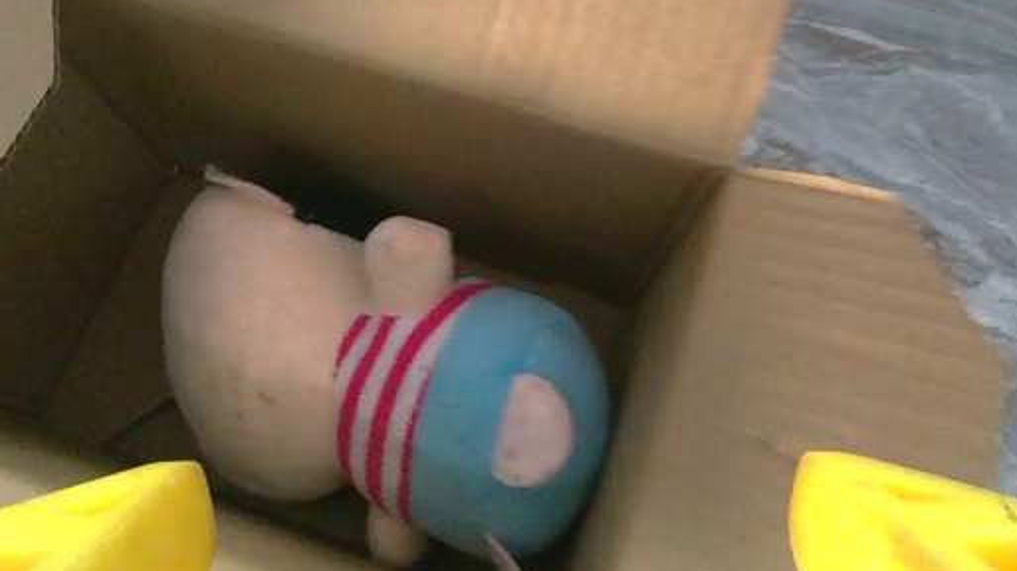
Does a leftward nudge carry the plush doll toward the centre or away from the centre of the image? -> away from the centre
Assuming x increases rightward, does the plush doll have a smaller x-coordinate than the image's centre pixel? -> yes
